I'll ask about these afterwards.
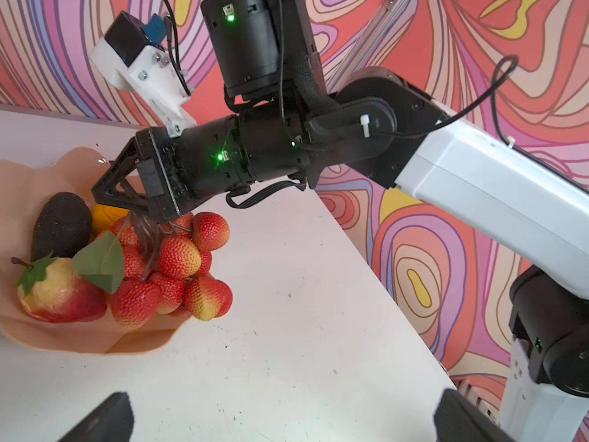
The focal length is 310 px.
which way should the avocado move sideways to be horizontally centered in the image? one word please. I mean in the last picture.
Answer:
Right.
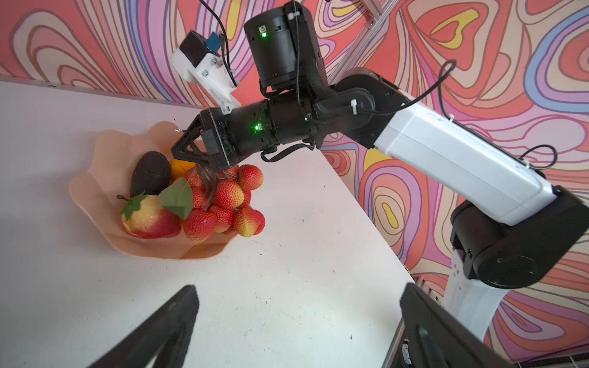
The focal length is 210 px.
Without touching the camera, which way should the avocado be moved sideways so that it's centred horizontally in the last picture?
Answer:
Right.
